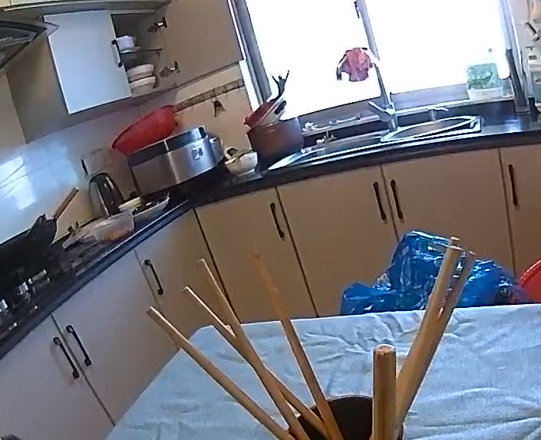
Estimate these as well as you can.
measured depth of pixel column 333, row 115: 211.3 cm.
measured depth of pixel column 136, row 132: 207.9 cm.
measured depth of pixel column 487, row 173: 132.0 cm.
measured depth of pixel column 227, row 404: 53.0 cm.
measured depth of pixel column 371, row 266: 157.8 cm.
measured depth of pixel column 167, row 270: 160.8 cm.
